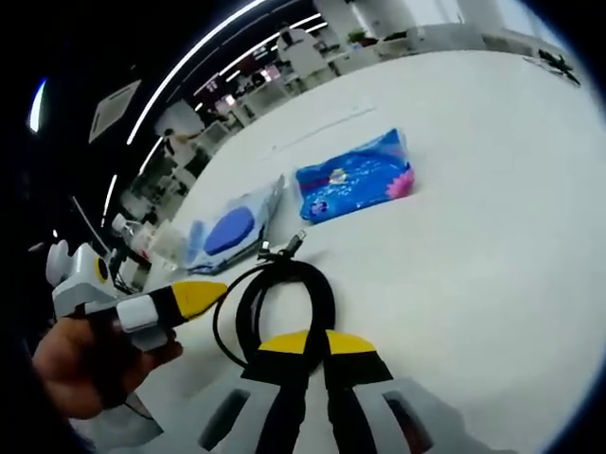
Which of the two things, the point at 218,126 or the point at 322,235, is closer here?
the point at 322,235

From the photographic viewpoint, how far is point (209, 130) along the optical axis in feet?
7.332

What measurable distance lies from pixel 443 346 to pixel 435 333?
0.038ft

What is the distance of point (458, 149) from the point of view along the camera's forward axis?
0.549ft

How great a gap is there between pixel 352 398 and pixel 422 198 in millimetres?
169

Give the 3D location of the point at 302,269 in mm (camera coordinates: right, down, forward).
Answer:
(-8, 28, 172)

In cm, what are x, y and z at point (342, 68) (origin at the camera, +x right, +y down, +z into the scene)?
(41.0, -229.1, 200.4)

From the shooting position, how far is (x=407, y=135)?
0.223 metres

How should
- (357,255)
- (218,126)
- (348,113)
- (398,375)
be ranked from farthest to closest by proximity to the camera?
(218,126)
(348,113)
(357,255)
(398,375)

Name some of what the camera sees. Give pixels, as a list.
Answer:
- coiled black cable (284,303)

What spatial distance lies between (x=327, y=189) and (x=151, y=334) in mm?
219

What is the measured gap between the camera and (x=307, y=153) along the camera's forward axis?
32.4cm

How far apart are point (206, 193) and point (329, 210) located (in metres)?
0.465

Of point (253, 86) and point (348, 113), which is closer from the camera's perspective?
point (348, 113)

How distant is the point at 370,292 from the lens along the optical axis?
142 millimetres

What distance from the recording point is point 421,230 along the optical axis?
0.147m

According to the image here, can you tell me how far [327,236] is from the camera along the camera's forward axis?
19.6cm

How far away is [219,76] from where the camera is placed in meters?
2.151
